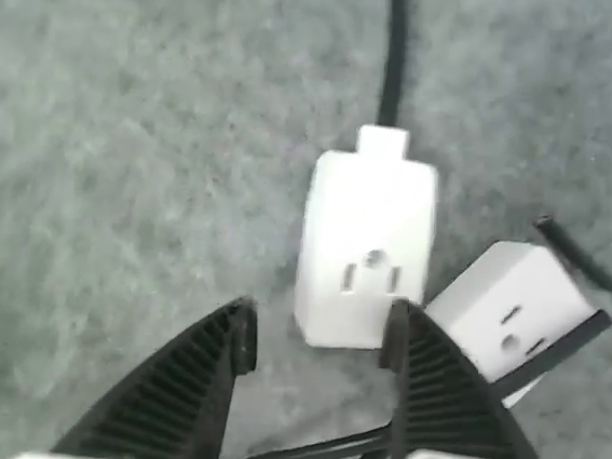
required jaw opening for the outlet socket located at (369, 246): 3.4 centimetres
